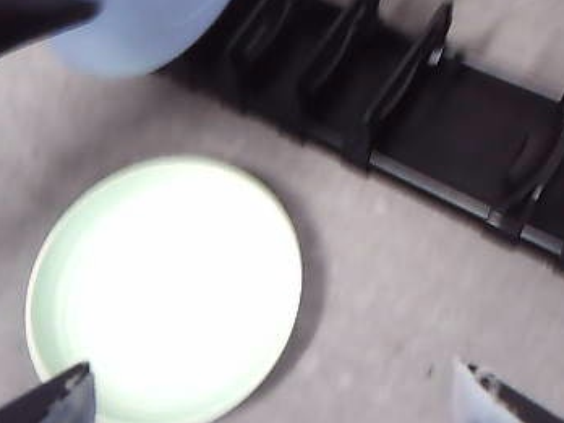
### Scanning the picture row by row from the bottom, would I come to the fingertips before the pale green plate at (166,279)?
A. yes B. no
A

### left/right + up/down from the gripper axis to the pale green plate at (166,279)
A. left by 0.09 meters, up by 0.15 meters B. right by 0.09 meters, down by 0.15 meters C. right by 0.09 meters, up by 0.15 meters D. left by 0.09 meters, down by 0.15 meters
D

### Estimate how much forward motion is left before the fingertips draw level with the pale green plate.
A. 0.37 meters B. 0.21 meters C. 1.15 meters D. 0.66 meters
A

